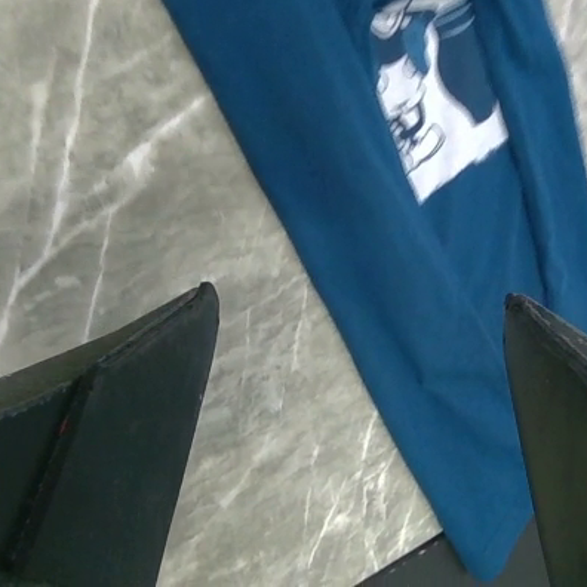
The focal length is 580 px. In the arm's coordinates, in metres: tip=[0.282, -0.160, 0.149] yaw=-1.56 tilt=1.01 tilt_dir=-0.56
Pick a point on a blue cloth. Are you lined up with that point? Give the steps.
Blue cloth: at (359, 17)
Where the gripper would land if lowered vertically: (162, 252)
Gap right in the image ≈ 0.095 m
Gap up in the image ≈ 0.115 m
Image right, in the arm's axes = (cos(yaw), sin(yaw)) = (cos(-1.56), sin(-1.56)) = (0.011, -1.000)
Image up, in the arm's axes = (-sin(yaw), cos(yaw)) = (1.000, 0.011)
Move = gap right × image right + gap up × image up = 0.095 × (0.011, -1.000) + 0.115 × (1.000, 0.011) = (0.116, -0.094) m
Goal = tip + move = (0.282, -0.160) + (0.116, -0.094) = (0.398, -0.254) m
Length of the move = √(0.116² + (-0.094)²) = 0.149 m
Lined up (within 0.02 m)? 0.149 ≥ 0.02, so no
